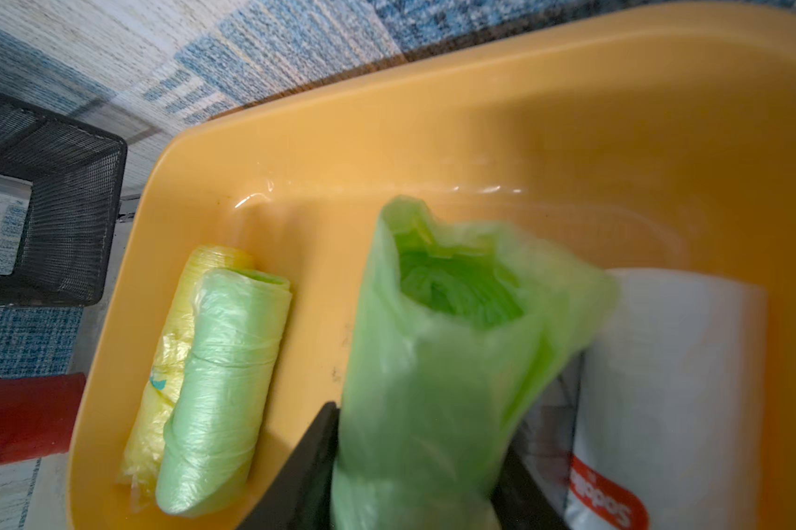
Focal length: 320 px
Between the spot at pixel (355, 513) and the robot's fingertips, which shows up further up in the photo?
In the photo, the robot's fingertips appear further up.
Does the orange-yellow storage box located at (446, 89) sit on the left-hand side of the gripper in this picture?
No.
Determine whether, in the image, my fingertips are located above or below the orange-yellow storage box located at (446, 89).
The fingertips appear below the orange-yellow storage box located at (446, 89) in the image.
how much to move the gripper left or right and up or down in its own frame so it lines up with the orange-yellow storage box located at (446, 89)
You'd move 0.6in to the right and 3.3in up.
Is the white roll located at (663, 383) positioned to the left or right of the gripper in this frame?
From what I can see, right.
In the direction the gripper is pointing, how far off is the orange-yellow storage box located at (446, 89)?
Something like 2.5in.
